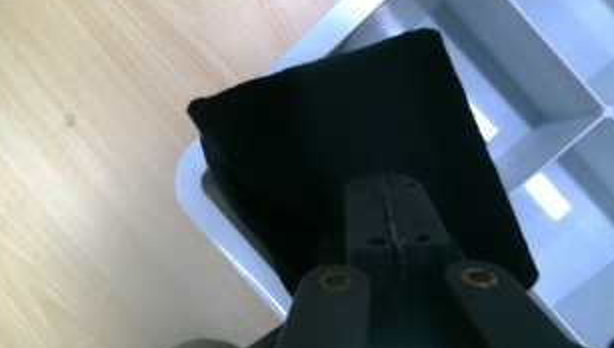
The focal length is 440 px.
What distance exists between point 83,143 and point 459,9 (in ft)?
0.639

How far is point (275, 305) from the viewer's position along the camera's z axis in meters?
0.139

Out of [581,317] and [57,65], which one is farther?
[57,65]

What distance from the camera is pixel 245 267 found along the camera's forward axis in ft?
0.454

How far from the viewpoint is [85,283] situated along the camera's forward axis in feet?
0.787

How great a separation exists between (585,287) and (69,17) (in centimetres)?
28.3

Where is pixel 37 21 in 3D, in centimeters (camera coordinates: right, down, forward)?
(-13.4, -7.6, 22.9)

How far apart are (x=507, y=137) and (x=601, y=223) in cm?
6.1

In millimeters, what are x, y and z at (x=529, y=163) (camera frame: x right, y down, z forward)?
(85, -4, 159)

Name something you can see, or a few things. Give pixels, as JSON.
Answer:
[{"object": "black folded cloth", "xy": [359, 145]}]

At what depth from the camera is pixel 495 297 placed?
0.064 metres

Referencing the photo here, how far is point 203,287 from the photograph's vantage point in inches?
9.05

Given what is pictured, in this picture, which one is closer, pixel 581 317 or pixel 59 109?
pixel 581 317

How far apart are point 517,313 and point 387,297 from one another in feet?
0.080

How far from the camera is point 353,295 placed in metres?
0.066

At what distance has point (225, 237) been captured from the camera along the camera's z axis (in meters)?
0.139

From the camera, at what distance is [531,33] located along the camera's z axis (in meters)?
0.146

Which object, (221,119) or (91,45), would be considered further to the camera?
(91,45)
